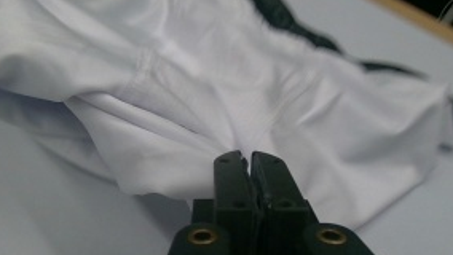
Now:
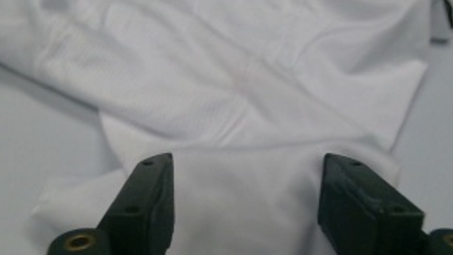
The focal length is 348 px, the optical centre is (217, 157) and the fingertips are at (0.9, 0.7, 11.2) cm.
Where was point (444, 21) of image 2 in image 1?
[451, 127]
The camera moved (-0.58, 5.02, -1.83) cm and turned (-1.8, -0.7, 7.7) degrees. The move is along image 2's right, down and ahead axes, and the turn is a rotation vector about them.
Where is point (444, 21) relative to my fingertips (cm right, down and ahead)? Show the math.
In image 1: (451, 127)
Lens distortion: small
Without the rotation = (451, 127) rotated by (1.8, 0.7, -7.7) degrees = (451, 84)
Disparity in y = 84 − 21 = 63 px
Pixels from centre = 84 − 157 = -73 px
Depth = (focal length × move down − pixels from centre × move ahead) / disparity = (348 × 5.02 − (-73) × (-1.83)) / 63 = (1746.96 − 133.59) / 63 = 1613.37 / 63 = 25.6 cm
Right of the camera ≈ 16.8 cm
Down from the camera ≈ -10.2 cm
From the fingertips = (right, down, depth) − fingertips = (16.8, -10.2, 25.6) − (0.9, 0.7, 11.2) = (15.9, -10.9, 14.4) cm
Would the fingertips close on that exact spot? no
